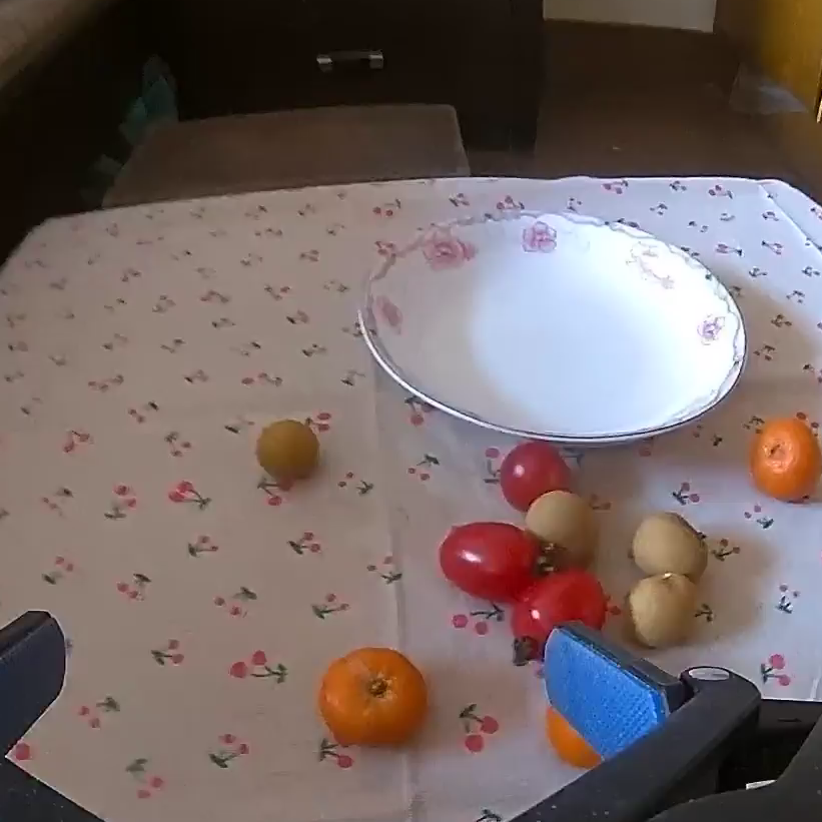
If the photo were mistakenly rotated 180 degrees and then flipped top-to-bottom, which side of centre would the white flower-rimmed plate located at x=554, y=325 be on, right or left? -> left
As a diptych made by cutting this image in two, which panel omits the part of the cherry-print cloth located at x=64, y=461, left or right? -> right
